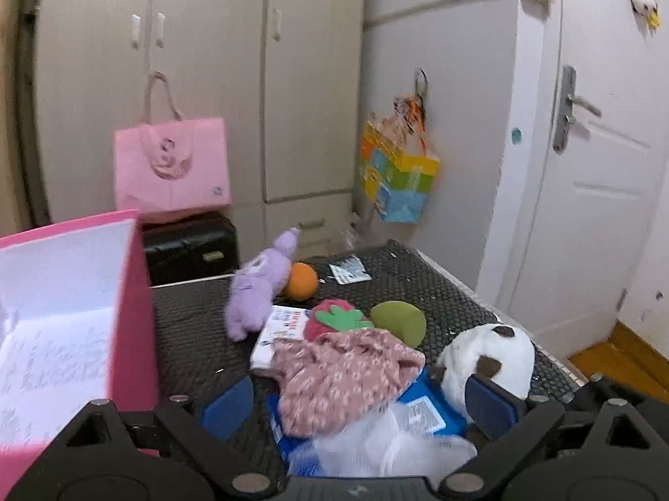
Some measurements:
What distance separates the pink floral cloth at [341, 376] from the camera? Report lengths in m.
The depth is 0.225 m.
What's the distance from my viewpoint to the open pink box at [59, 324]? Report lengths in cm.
I'd say 30.6 cm.
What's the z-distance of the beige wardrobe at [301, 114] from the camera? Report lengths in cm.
106.9 cm.
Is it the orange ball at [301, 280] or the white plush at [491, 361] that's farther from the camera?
That would be the orange ball.
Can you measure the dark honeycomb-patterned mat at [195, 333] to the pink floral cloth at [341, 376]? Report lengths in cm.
Best guess: 18.4 cm.
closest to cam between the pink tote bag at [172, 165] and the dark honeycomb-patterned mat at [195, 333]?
The dark honeycomb-patterned mat is closer to the camera.
